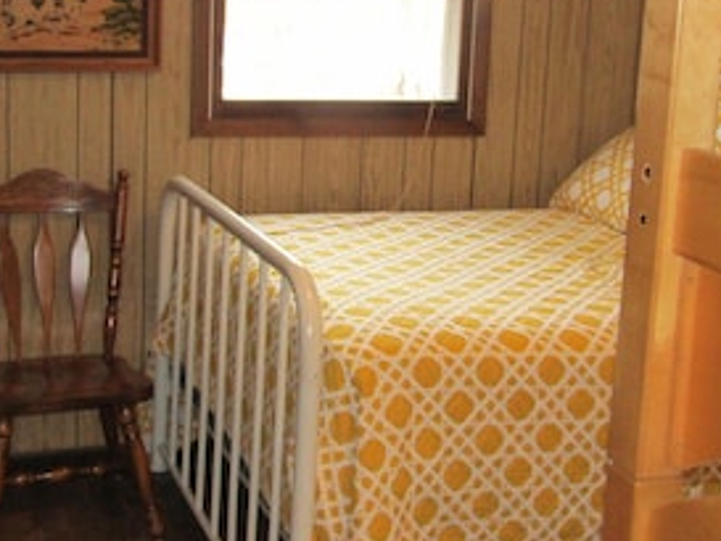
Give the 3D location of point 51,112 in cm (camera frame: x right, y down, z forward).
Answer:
(-89, -46, 327)

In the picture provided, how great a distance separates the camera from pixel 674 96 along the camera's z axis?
1194mm

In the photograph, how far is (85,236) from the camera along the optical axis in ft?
10.8

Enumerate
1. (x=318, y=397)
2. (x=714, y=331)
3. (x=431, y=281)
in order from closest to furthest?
(x=714, y=331), (x=318, y=397), (x=431, y=281)

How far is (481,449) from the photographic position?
2.43 metres

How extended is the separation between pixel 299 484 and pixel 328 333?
12.3 inches

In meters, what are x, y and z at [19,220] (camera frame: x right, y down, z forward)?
(-0.98, -0.15, 3.28)

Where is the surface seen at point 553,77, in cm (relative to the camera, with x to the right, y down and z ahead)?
(65, -66, 387)

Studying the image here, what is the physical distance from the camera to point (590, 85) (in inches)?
154

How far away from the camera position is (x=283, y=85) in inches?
141

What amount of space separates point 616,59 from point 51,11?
192cm

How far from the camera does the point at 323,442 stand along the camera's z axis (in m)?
2.31

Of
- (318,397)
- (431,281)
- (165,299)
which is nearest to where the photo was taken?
(318,397)

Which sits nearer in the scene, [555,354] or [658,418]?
[658,418]

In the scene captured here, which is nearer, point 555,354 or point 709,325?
point 709,325

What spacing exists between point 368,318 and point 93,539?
1143mm

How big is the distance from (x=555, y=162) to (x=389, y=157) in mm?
617

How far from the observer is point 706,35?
118cm

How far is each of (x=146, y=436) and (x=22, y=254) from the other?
664 millimetres

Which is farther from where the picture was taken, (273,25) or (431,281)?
(273,25)

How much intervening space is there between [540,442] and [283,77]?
1.59 metres

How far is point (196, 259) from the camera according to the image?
3007 millimetres

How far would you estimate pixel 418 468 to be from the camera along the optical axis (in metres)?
2.37
